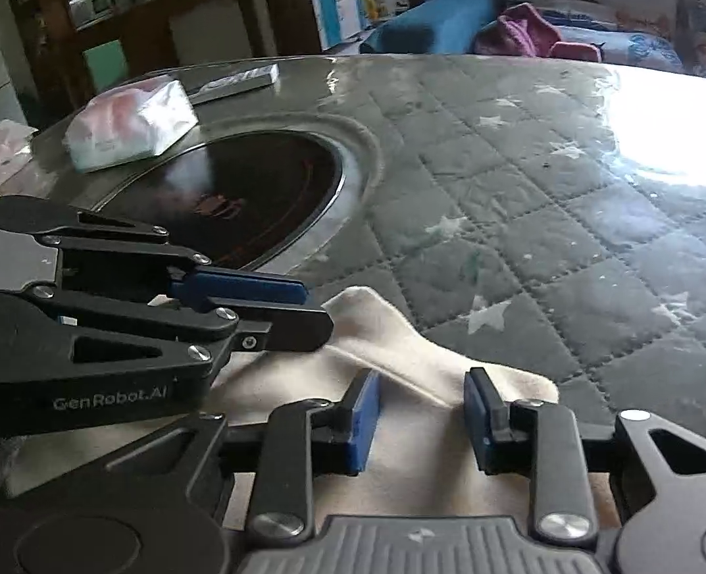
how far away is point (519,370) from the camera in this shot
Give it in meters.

Around 0.187 m.

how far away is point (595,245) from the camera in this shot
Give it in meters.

Around 0.231 m.

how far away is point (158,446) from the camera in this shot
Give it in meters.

Around 0.083 m.

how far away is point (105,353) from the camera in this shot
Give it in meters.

Around 0.126 m.

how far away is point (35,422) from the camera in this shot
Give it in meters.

Around 0.107 m.

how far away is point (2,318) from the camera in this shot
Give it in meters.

Around 0.115 m.

